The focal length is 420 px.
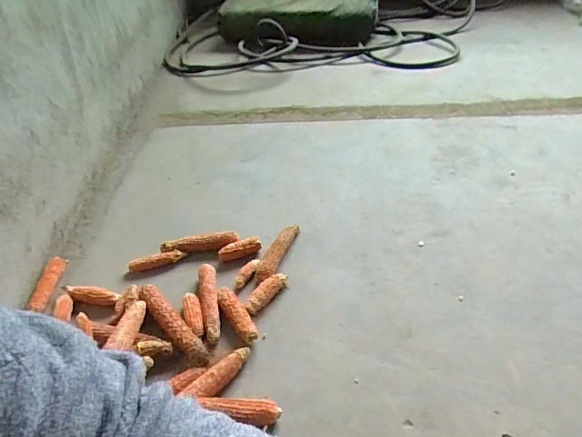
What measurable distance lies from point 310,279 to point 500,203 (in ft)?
1.786

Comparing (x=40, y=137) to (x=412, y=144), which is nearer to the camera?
(x=40, y=137)

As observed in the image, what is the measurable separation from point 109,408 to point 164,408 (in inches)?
1.21

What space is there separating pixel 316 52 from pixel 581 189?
103.9cm

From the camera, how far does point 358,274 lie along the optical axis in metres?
0.929

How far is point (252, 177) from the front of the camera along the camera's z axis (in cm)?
120.1

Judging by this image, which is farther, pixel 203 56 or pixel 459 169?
pixel 203 56

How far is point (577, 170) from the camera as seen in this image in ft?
3.778

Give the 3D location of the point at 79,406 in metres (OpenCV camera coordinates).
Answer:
(-0.100, 0.089, 0.201)

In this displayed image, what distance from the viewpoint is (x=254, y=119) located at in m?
1.438

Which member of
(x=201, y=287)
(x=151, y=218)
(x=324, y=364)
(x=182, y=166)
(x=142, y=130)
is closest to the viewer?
(x=324, y=364)

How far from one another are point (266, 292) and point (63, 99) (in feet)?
2.325

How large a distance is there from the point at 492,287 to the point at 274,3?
1.236m

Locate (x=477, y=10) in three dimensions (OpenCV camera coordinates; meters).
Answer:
(0.880, -0.980, 1.989)

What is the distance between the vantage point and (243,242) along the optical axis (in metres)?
0.967

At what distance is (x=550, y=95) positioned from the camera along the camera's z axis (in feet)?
4.820

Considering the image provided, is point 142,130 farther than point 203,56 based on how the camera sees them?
No

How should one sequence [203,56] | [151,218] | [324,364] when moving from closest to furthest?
[324,364]
[151,218]
[203,56]

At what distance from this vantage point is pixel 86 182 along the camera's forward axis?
1.134 metres

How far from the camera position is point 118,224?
110.4 cm

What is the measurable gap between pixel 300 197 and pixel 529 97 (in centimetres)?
94.3

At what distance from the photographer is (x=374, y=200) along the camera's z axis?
1.098 meters

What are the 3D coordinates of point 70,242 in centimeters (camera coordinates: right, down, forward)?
(-53.9, 6.0, 103.5)
